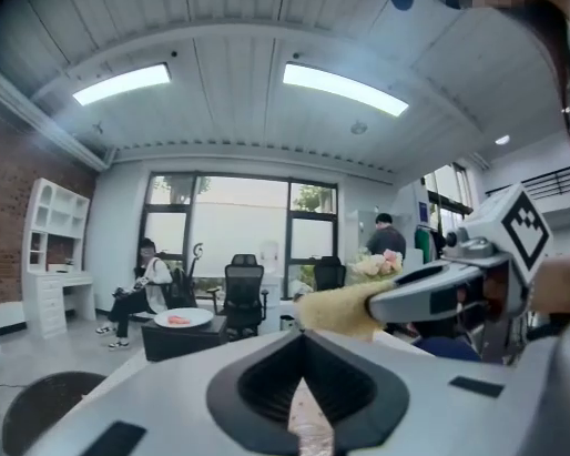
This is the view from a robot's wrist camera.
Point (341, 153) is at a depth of 2.7 metres.
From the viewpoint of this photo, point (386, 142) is 2.2 metres away.
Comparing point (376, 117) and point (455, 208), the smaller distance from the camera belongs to point (376, 117).
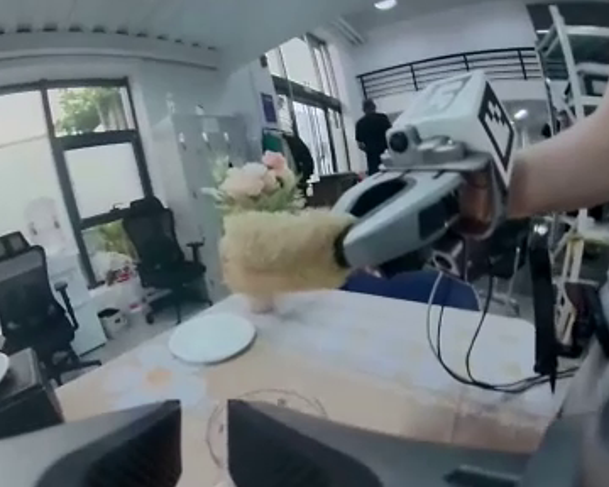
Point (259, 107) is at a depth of 3.5 metres.
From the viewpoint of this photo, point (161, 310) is 2.0 metres away.
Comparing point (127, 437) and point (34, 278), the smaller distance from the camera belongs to point (127, 437).
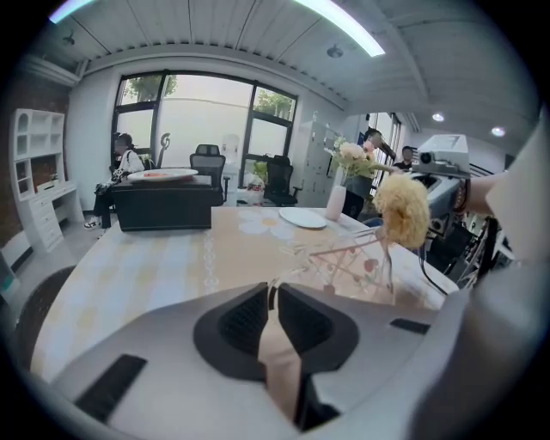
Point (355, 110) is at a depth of 2.1 metres.
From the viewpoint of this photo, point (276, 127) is 2.3 metres away.
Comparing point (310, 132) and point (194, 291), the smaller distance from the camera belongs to point (194, 291).
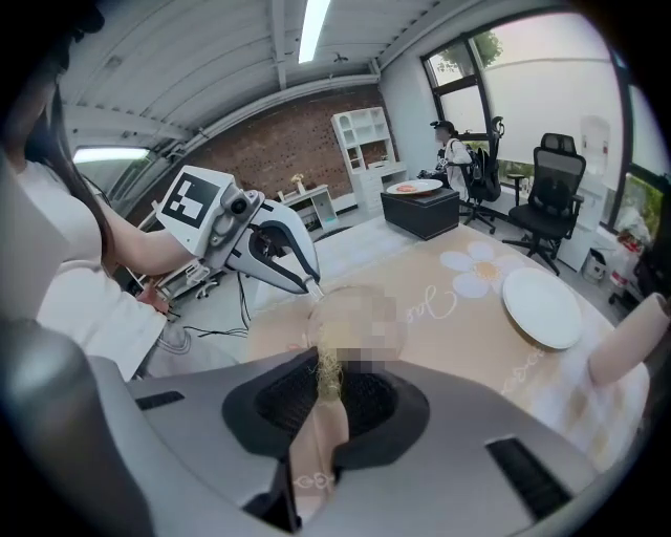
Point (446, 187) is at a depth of 1.5 metres.
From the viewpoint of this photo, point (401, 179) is 2.7 metres away.
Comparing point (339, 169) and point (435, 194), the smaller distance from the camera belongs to point (435, 194).
